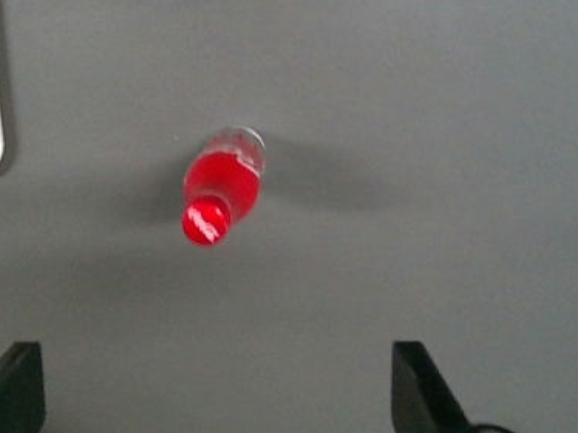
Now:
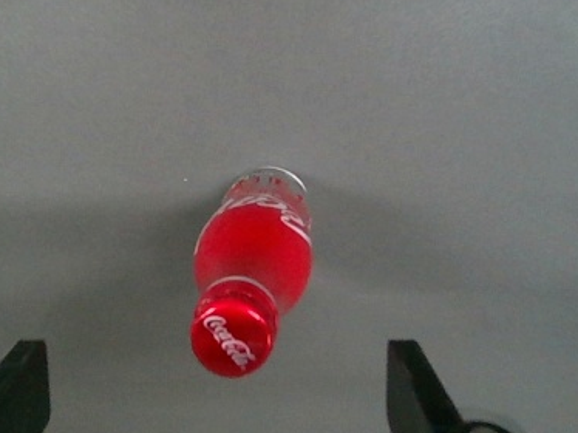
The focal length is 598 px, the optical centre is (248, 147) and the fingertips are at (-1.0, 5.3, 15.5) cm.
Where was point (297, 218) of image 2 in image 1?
[250, 160]
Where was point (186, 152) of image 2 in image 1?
[176, 118]
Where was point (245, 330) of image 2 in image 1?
[212, 221]
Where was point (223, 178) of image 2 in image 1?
[203, 136]
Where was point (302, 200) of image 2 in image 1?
[257, 148]
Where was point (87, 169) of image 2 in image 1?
[105, 132]
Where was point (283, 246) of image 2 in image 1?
[237, 177]
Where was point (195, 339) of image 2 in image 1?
[183, 224]
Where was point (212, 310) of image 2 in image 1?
[192, 210]
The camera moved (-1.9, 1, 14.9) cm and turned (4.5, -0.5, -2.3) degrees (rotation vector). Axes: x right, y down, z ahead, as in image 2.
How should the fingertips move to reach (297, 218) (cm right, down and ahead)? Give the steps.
In image 1: (250, 160)
Lens distortion: small
Without the rotation = (250, 160) rotated by (-4.5, 0.5, 2.3) degrees = (254, 207)
Shift in x = 254 - 297 = -43 px
Pixels from centre = 254 - 248 = 6 px
Depth = (focal length * move right - pixels from centre * move ahead) / shift = (598 * (-1.9) - 6 * 14.9) / (-43) = (-1136.2 - 89.4) / (-43) = -1225.6 / (-43) = 28.5 cm
Right of the camera = (x - centre x) * depth / focal length = (297 - 248) * 28.5 / 598 = 2.3 cm
Down from the camera = (y - centre y) * depth / focal length = (218 - 147) * 28.5 / 598 = 3.4 cm
Offset = (right, down, depth) - fingertips = (2.3, 3.4, 28.5) - (-1.0, 5.3, 15.5) = (3.3, -1.9, 13.0) cm
Would the fingertips close on that exact spot? no
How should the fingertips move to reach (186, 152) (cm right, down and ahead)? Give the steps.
In image 1: (176, 118)
Lens distortion: small
Without the rotation = (176, 118) rotated by (-4.5, 0.5, 2.3) degrees = (182, 162)
Shift in y = 162 - 152 = 10 px
Pixels from centre = 162 - 147 = 15 px
Depth = (focal length * move down - pixels from centre * move ahead) / shift = (598 * 1 - 15 * 14.9) / 10 = (598 - 223.5) / 10 = 374.5 / 10 = 37.5 cm
Right of the camera = (x - centre x) * depth / focal length = (186 - 248) * 37.5 / 598 = -3.9 cm
Down from the camera = (y - centre y) * depth / focal length = (152 - 147) * 37.5 / 598 = 0.3 cm
Offset = (right, down, depth) - fingertips = (-3.9, 0.3, 37.5) - (-1.0, 5.3, 15.5) = (-2.9, -5.0, 22.0) cm
Would the fingertips close on that exact spot? no
